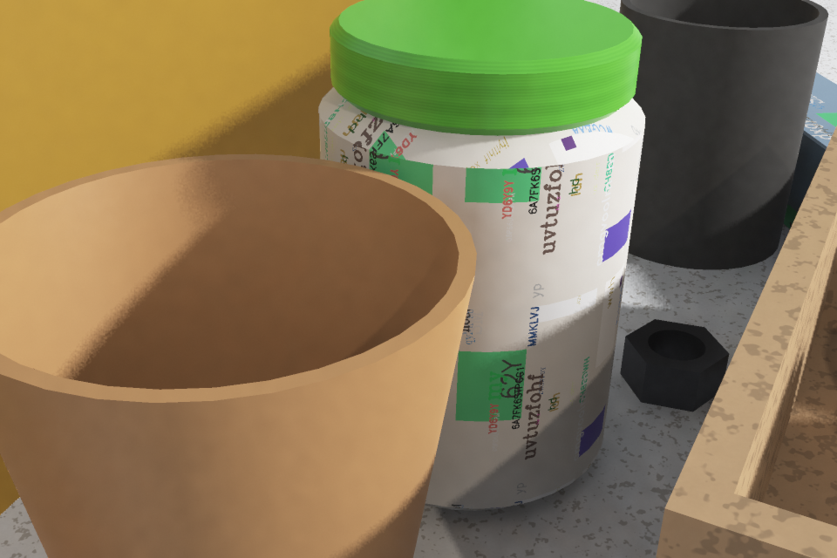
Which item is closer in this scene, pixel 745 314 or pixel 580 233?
pixel 580 233

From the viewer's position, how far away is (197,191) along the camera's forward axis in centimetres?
20.1

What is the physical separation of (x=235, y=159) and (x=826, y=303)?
0.662 feet

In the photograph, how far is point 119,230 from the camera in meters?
0.196

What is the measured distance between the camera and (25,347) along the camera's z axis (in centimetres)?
17.8

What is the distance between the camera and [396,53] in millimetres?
190

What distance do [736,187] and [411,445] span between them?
222 millimetres

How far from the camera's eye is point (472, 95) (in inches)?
7.34

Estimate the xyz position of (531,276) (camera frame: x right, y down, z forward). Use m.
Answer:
(0.024, 0.000, 0.203)

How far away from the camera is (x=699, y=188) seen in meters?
0.340

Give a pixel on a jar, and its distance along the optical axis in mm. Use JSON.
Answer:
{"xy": [527, 201], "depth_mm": 194}

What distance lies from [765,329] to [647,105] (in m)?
0.179

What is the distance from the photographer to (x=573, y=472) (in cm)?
23.9

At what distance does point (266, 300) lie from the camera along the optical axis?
8.30 inches

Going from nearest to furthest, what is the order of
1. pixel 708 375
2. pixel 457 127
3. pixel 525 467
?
pixel 457 127, pixel 525 467, pixel 708 375

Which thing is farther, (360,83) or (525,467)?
(525,467)

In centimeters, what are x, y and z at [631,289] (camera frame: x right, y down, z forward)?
(7.5, 0.4, 34.0)

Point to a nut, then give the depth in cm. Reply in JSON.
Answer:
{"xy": [672, 375], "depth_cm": 27.4}

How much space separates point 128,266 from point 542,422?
9.8 centimetres
